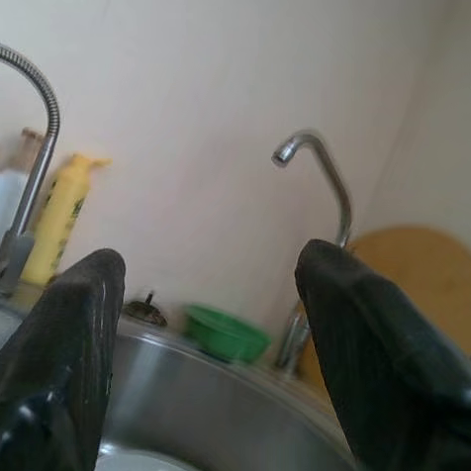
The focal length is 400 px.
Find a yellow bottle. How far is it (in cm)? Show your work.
Location: (56, 213)
Endpoints: (42, 208), (74, 224)
Span in the image = √((74 - 42)² + (224 - 208)²) = 36 px
Real span ≈ 4.9 cm
Distance from the camera = focal length × real span / span in the image = 400 × 4.9 / 36 = 54.4 cm
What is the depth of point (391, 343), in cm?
5.9
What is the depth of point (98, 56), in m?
0.596
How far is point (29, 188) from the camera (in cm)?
47.9
